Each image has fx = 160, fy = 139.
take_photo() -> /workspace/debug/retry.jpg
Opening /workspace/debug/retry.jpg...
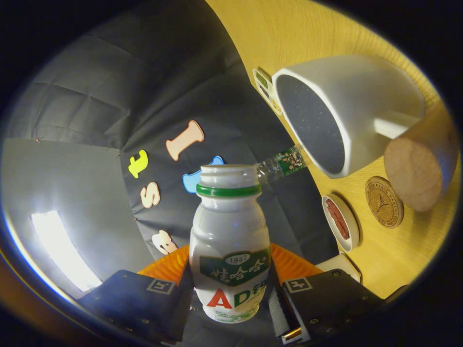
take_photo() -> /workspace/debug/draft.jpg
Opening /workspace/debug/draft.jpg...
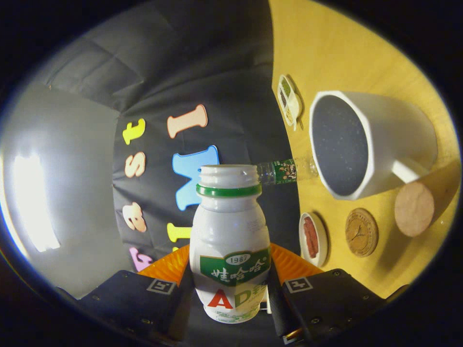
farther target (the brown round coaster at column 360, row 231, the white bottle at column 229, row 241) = brown round coaster
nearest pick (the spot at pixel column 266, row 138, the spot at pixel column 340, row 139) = spot at pixel column 340, row 139
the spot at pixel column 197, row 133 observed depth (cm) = 85.4
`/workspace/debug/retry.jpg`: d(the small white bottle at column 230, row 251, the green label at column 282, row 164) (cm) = 30.2
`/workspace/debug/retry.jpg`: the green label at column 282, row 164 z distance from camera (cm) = 35.0
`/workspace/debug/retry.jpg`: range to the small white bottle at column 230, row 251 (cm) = 8.1
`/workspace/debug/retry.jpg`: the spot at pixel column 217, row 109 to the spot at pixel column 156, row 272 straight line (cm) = 92.5
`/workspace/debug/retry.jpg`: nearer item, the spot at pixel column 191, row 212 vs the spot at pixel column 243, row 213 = spot at pixel column 243, row 213
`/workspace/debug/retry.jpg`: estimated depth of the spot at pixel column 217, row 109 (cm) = 85.1
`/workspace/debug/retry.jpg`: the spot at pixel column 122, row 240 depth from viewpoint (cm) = 98.9
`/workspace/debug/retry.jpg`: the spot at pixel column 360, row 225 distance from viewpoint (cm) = 22.9
